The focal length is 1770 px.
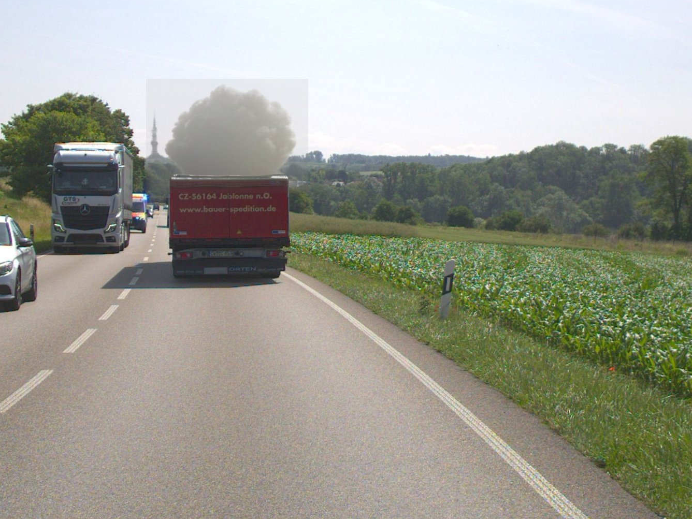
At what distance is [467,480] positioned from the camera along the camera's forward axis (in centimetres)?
1011

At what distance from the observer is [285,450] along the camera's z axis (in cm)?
1135

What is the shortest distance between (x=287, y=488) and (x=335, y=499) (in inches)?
17.1

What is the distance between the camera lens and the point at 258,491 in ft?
32.0

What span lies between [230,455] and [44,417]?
2539mm

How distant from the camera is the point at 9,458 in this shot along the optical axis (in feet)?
35.6

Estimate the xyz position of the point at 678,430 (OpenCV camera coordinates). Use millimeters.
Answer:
(2143, 1094, 11502)

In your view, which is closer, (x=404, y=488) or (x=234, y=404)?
(x=404, y=488)

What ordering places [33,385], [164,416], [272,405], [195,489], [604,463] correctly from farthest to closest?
[33,385]
[272,405]
[164,416]
[604,463]
[195,489]

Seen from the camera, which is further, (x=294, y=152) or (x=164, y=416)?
(x=294, y=152)

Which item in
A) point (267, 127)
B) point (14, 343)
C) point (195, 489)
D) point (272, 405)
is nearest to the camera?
point (195, 489)

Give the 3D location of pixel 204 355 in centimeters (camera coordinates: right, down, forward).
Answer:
(-149, 101, 1875)

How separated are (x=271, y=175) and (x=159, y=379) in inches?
812

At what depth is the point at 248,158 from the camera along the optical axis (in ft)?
120

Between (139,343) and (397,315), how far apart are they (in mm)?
6207

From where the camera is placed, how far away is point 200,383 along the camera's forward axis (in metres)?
15.6

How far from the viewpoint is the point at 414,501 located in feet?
31.1

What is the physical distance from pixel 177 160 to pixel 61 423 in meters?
24.1

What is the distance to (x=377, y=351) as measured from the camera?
19.2 metres

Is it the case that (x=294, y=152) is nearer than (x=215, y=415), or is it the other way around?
(x=215, y=415)

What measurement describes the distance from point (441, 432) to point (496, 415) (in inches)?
51.5

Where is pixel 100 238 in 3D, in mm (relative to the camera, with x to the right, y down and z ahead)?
(-8866, -780, 64003)

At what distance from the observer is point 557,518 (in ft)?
29.4
